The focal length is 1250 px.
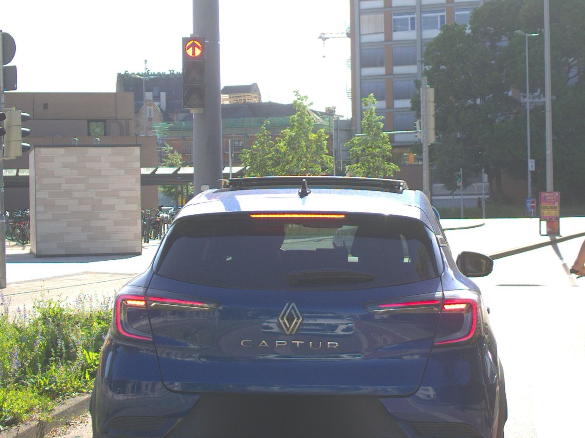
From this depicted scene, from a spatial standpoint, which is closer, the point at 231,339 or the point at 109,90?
the point at 231,339

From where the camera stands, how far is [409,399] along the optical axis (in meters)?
4.92

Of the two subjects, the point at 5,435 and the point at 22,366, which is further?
the point at 22,366

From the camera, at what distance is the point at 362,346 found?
16.1 ft

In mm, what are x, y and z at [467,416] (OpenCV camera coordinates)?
(688, 775, 4946)

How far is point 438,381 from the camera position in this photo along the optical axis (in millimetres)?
4946

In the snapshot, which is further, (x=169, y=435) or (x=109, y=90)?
(x=109, y=90)

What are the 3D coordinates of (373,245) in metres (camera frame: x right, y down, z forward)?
(0.34, 0.11, 5.22)

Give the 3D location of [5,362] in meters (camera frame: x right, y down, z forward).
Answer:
(-2.14, 1.06, 9.34)

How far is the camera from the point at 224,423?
4774 millimetres

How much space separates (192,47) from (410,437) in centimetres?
957

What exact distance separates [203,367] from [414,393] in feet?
2.79

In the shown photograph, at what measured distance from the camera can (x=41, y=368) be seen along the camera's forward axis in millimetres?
9267

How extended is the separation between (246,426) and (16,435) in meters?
2.92

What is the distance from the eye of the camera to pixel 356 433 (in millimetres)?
4965

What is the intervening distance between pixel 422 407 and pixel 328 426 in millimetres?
388

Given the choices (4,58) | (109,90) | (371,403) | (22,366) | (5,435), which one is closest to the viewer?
(371,403)

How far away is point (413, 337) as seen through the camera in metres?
4.95

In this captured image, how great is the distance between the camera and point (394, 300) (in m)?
4.98

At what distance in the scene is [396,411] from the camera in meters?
4.90

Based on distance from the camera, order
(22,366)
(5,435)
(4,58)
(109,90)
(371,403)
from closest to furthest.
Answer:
(371,403)
(5,435)
(22,366)
(4,58)
(109,90)

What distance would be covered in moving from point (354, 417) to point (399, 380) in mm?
263

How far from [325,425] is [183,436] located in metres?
0.59
